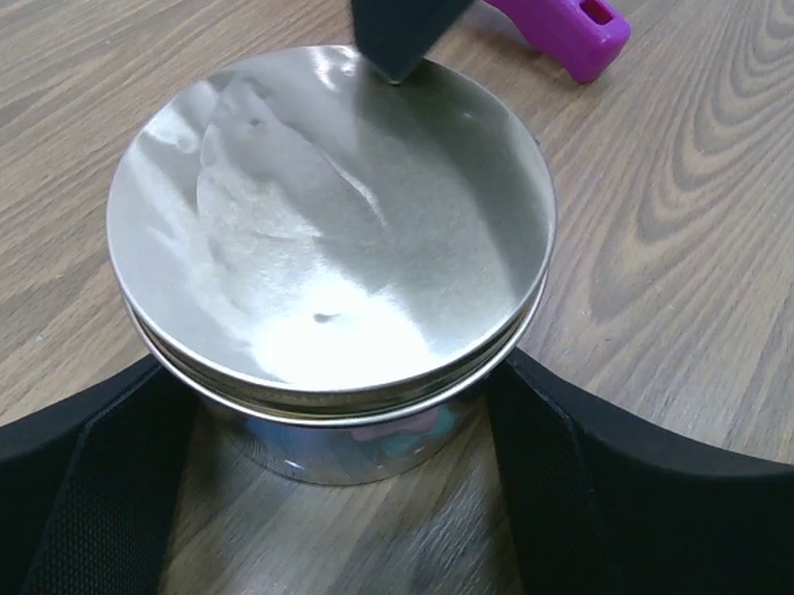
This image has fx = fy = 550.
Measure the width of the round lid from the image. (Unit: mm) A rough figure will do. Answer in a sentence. My estimate is 78 millimetres.
